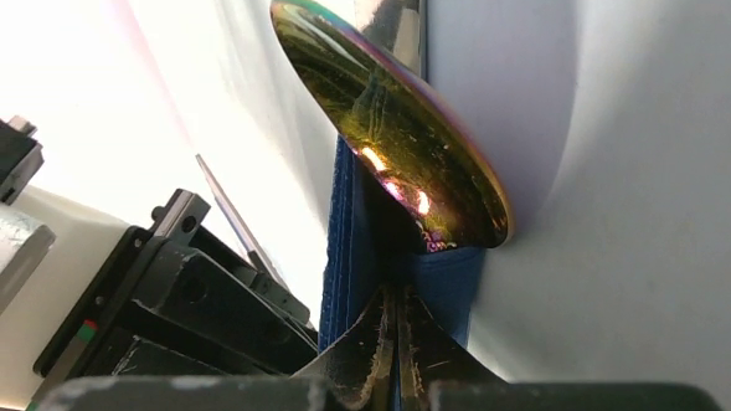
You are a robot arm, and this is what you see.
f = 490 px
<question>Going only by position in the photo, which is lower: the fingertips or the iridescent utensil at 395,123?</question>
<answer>the fingertips</answer>
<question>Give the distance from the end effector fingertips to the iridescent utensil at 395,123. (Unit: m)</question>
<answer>approx. 0.075 metres</answer>
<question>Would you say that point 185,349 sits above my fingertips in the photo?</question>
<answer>no</answer>
